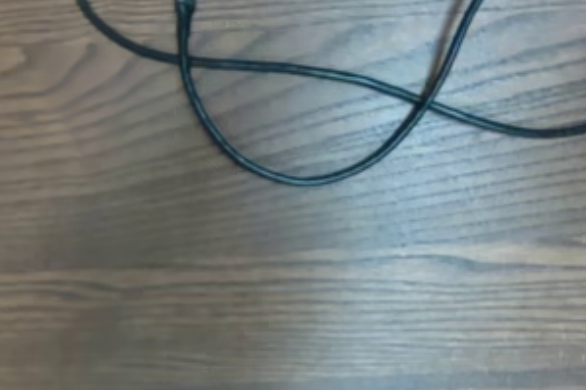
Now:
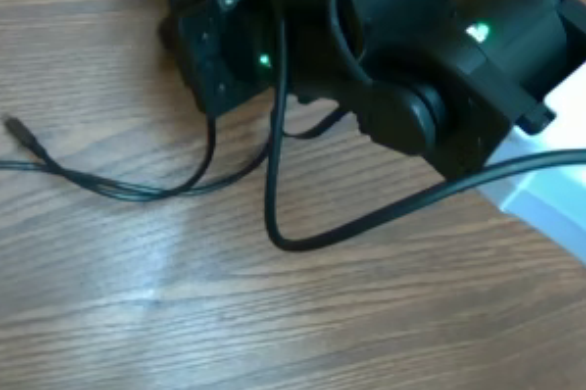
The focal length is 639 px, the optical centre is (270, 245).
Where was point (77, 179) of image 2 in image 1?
[392, 93]
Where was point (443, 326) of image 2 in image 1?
out of view
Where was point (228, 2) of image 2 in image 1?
out of view
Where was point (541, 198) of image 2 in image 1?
moved
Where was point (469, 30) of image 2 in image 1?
out of view
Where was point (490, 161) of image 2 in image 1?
moved
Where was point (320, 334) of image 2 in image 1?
out of view
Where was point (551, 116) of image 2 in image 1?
out of view
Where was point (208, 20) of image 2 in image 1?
out of view
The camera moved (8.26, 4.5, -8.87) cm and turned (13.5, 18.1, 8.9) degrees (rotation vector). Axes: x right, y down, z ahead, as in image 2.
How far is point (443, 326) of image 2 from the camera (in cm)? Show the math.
Same point in image 1: out of view, so can't triangulate
Depth by eye ~ 50.3 cm
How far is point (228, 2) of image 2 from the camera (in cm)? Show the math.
Same point in image 1: out of view, so can't triangulate
Depth by eye ~ 36.1 cm
